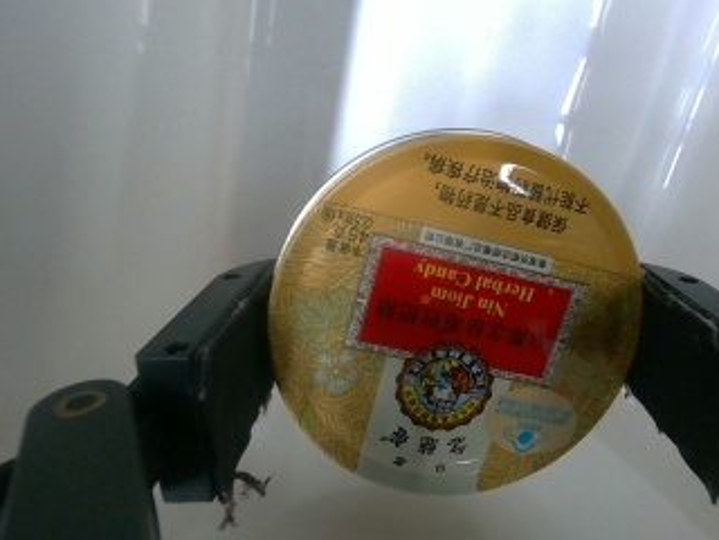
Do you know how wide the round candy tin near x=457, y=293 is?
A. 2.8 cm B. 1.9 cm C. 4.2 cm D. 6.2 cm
D. 6.2 cm
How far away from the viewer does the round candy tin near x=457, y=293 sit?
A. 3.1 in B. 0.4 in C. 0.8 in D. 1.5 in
A. 3.1 in
